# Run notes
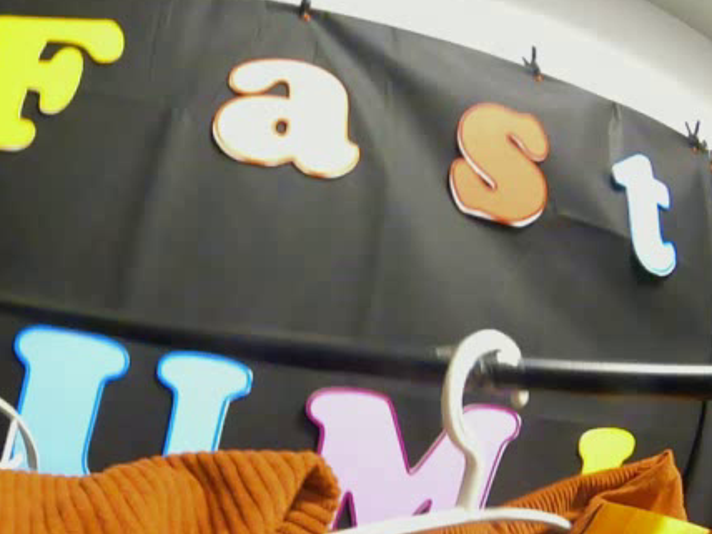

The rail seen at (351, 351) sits 25.6 cm from the camera.
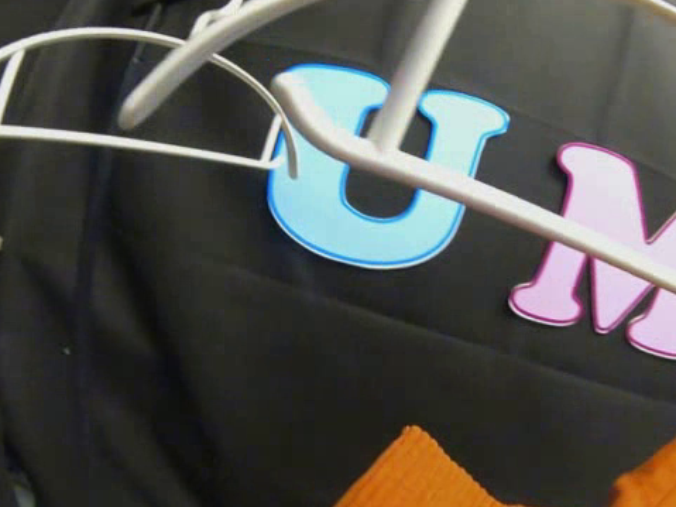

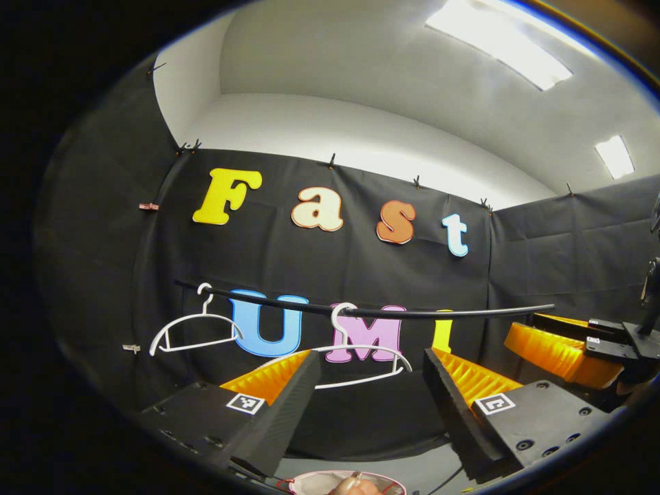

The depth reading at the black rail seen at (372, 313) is 36.2 cm.
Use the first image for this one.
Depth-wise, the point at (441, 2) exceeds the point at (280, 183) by 62.6 cm.
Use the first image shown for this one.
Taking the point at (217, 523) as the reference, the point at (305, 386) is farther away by 61.8 cm.
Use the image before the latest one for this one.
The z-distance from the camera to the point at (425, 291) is 62.7 cm.
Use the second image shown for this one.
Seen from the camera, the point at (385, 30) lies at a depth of 59.1 cm.
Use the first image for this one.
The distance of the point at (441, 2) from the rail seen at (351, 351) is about 150.4 cm.
